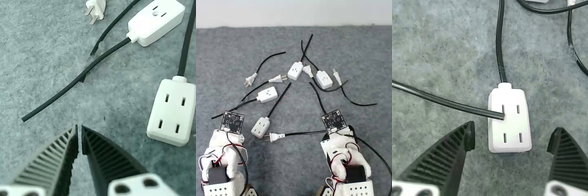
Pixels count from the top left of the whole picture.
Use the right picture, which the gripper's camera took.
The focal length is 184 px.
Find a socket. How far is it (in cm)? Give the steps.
Pixel: (510, 119)
Endpoints: (508, 82), (510, 152)
Span in the image = √((510 - 508)² + (152 - 82)²) = 70 px
Actual span ≈ 5.6 cm
Depth = focal length · actual span / span in the image = 184 · 5.6 / 70 = 14.7 cm
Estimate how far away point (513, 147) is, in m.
0.134
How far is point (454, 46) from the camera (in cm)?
16.4
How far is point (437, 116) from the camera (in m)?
0.148
